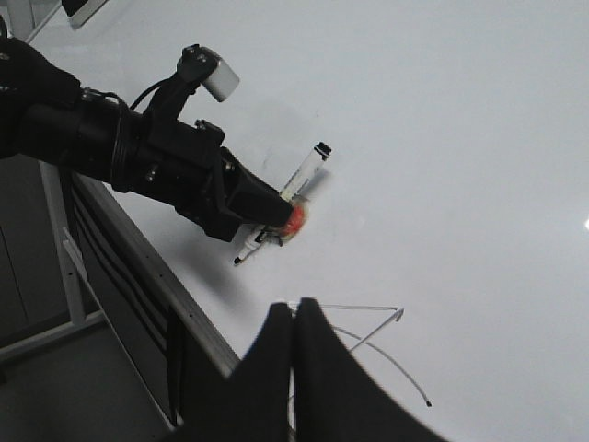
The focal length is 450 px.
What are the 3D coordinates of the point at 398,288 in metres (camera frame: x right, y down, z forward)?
(0.077, 0.059, 0.346)

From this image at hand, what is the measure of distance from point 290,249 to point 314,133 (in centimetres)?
11.8

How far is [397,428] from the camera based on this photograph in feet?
0.207

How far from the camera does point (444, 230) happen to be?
0.346 m

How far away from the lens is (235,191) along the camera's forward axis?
0.339 meters

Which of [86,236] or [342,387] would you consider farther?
[86,236]

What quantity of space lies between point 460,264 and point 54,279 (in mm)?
1237

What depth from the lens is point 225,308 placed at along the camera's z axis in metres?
0.410

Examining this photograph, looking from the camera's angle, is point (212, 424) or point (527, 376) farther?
point (527, 376)

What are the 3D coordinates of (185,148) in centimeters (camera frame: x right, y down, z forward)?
(-7.9, -4.4, 31.6)

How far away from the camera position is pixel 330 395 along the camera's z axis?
72 mm

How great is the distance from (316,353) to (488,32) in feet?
1.286

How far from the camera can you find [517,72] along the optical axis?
36.8 centimetres

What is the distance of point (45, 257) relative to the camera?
1.210m

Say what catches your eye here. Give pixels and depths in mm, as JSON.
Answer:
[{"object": "marker", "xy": [294, 190], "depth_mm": 406}]

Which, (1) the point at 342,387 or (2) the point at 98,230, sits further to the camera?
(2) the point at 98,230

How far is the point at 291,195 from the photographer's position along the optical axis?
15.94 inches
